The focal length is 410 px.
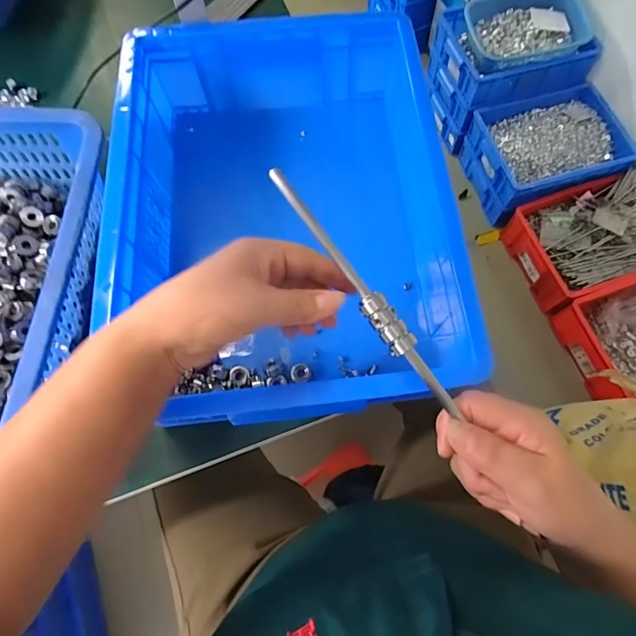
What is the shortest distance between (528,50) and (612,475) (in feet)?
4.040

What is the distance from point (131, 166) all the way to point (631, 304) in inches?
54.24

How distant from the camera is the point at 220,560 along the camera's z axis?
0.485 meters

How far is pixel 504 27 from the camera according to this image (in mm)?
1248

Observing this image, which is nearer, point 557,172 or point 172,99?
point 172,99

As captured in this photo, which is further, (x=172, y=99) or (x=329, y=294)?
(x=172, y=99)

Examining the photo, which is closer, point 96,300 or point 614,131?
point 96,300

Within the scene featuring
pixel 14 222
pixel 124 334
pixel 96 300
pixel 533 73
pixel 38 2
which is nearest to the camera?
pixel 124 334

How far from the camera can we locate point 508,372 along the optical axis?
4.121ft

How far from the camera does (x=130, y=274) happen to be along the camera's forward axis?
0.363m

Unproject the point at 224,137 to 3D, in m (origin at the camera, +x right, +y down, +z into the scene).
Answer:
(-0.117, -0.229, 0.514)

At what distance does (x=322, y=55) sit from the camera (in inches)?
18.29

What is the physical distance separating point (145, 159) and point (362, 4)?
193.8cm

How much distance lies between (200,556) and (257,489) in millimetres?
135

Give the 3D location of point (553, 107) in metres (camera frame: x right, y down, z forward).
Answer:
(0.803, -0.718, 1.329)

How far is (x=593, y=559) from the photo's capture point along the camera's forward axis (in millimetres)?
252

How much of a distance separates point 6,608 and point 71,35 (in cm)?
71.7

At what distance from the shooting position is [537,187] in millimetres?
1204

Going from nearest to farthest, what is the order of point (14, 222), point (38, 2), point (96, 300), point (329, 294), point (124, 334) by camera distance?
point (124, 334), point (329, 294), point (96, 300), point (14, 222), point (38, 2)

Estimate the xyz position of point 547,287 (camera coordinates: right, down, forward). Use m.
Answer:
(0.670, -0.091, 1.154)

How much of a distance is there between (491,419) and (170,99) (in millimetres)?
502

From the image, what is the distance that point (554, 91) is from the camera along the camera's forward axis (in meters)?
1.296

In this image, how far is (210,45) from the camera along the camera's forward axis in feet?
1.464
